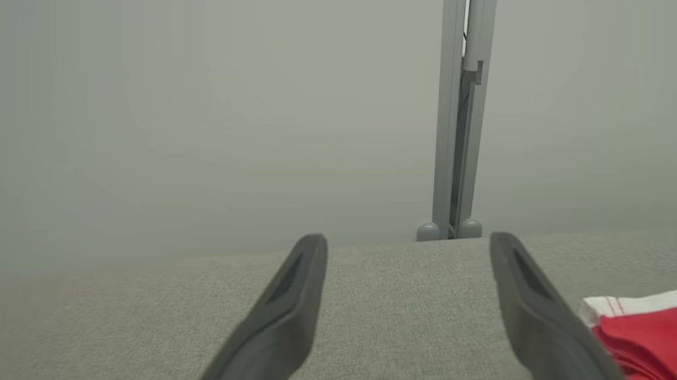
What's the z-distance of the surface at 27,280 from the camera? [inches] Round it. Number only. 15
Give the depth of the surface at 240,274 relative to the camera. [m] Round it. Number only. 0.36
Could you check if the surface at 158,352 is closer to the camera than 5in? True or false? False.
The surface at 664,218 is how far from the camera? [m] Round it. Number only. 0.66
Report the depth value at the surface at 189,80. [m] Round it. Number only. 0.61
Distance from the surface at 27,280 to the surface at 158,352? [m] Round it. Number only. 0.19
